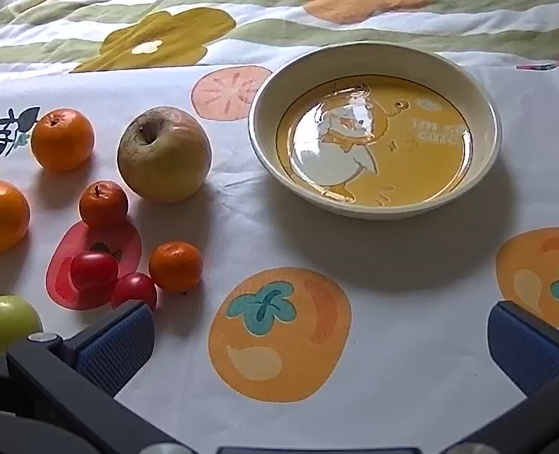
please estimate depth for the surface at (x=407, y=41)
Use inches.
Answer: It's roughly 31.8 inches from the lens.
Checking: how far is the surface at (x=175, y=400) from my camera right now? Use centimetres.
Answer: Roughly 31.2 centimetres.
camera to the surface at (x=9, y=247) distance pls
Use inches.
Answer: Maybe 15.0 inches.
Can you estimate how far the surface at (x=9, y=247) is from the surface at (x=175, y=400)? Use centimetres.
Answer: About 19.0 centimetres apart.
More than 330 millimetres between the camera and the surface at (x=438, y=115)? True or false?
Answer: True.
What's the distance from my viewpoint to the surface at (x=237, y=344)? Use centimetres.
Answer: 33.2 centimetres from the camera.
